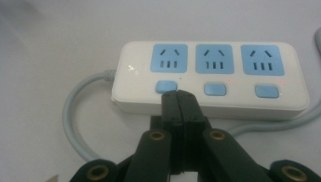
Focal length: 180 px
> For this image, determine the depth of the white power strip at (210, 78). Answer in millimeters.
The depth is 162 mm.
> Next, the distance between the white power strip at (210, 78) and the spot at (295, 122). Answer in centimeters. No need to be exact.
Around 9 cm.
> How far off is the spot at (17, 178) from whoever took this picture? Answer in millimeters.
The camera is 167 mm from the spot at (17, 178).
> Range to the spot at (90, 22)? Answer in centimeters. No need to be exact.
The depth is 26 cm.
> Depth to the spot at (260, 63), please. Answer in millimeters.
164 mm.
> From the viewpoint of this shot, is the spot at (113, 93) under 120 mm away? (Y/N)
N
